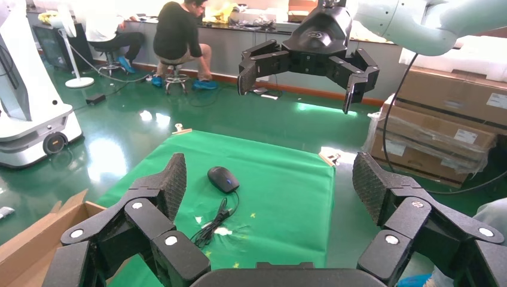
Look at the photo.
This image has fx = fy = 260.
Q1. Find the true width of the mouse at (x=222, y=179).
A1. Best guess: 0.060 m.

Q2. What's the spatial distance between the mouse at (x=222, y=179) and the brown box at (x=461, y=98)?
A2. Just about 1.684 m.

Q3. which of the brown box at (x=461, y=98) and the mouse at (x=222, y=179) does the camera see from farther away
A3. the brown box

